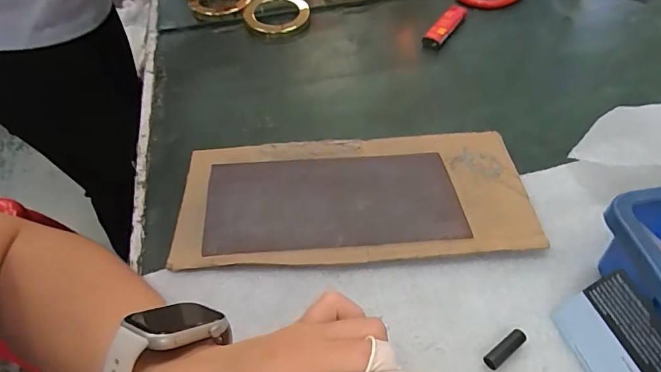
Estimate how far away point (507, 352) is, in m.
0.27
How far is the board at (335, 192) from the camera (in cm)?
35.1
